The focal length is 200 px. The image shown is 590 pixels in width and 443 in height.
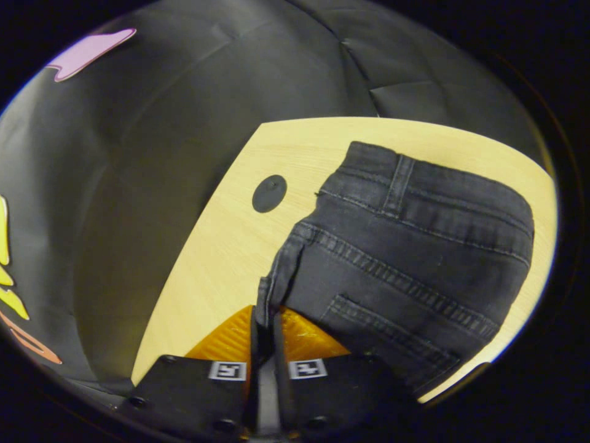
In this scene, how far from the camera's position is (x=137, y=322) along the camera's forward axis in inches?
12.56

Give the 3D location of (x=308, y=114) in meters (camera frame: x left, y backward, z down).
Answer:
(-0.045, -0.428, -0.303)

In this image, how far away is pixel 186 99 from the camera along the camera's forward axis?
0.261 metres

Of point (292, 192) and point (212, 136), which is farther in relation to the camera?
point (212, 136)

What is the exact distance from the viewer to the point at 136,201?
0.279 m

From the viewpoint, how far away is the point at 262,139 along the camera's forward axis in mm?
345

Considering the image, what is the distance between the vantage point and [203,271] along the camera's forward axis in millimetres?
290

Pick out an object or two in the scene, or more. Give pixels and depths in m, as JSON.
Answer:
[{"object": "cap", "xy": [268, 193], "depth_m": 0.269}]

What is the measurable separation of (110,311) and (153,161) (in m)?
0.413

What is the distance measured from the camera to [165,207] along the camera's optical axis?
329mm

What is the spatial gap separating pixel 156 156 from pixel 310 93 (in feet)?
1.294

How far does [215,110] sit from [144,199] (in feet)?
0.798

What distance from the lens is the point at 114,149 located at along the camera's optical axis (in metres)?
0.204

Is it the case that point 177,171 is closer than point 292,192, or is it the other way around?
point 292,192

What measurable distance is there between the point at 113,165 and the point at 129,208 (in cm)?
10.2

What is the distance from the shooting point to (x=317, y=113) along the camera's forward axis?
44.1cm

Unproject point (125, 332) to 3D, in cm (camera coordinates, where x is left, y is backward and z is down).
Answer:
(41.9, -28.4, 33.2)

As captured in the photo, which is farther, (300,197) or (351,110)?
(351,110)
